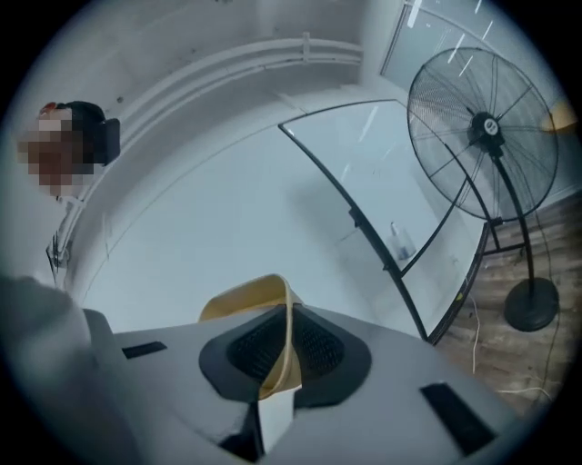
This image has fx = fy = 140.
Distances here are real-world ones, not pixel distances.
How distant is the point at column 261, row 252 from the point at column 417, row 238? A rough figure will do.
About 78 cm

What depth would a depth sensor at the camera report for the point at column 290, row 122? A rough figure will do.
About 61 cm

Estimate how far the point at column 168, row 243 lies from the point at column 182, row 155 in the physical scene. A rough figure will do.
About 85 cm

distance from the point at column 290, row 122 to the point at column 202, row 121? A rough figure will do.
About 129 cm

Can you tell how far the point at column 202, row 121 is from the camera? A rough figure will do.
About 109 cm

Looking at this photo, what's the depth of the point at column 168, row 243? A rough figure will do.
About 78 cm

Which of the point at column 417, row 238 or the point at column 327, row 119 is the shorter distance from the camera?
The point at column 417, row 238

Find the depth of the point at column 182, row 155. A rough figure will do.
About 97 cm

